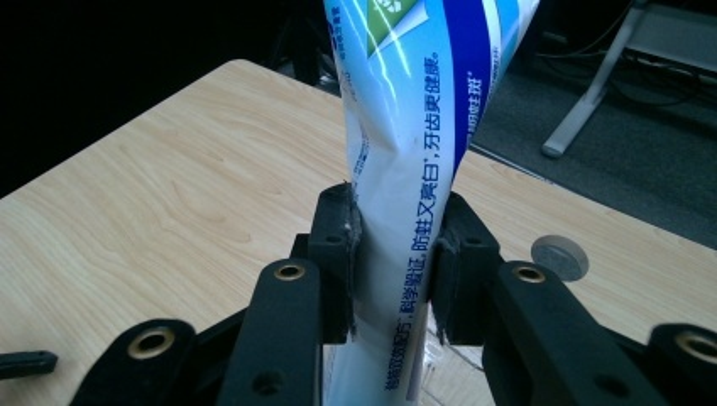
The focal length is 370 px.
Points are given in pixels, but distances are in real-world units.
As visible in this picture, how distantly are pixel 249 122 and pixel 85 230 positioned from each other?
0.224 meters

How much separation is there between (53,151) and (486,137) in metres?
1.254

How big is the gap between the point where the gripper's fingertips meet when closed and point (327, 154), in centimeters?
33.8

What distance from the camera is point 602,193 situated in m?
1.173

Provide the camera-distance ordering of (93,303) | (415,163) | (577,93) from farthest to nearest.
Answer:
(577,93) > (93,303) > (415,163)

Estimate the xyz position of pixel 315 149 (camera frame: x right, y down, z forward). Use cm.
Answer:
(-5.2, -6.5, 44.8)

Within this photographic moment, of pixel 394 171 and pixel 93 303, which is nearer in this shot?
pixel 394 171

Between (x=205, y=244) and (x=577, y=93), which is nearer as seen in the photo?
(x=205, y=244)

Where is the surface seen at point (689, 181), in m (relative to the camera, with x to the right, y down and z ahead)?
(1.074, -0.068, 1.183)

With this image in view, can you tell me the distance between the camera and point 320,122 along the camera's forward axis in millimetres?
480

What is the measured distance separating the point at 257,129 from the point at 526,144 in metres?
1.133

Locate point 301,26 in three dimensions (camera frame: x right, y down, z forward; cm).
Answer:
(-21.1, -66.4, 137.8)

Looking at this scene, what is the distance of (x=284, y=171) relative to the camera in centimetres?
42.8

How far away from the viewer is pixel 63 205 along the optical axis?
41.6cm

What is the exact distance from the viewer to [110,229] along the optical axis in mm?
390

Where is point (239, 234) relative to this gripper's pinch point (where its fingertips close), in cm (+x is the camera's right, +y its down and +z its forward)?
(-13.0, 2.6, 26.3)

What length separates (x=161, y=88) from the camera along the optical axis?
79.4 cm

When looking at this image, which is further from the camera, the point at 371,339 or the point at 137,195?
the point at 137,195

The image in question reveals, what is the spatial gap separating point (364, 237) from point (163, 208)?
0.385 m

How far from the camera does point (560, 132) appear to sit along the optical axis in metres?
1.309

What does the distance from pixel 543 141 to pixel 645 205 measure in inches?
14.77

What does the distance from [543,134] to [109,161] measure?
135.6cm

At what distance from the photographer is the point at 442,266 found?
81mm

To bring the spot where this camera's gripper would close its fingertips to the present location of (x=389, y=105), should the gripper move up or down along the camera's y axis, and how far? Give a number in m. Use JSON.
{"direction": "up", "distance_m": 0.027}

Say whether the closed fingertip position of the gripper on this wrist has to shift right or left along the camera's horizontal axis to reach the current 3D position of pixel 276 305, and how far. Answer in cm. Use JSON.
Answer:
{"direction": "left", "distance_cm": 2.3}

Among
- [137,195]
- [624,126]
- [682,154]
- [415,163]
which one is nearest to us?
[415,163]

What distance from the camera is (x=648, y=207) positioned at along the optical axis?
1.130m
